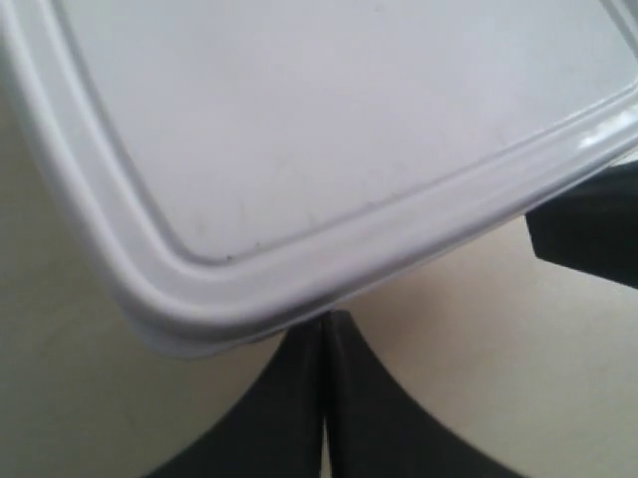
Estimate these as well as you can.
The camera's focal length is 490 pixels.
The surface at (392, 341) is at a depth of seven inches.
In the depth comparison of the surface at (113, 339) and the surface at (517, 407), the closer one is the surface at (113, 339).
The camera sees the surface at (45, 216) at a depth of six inches.
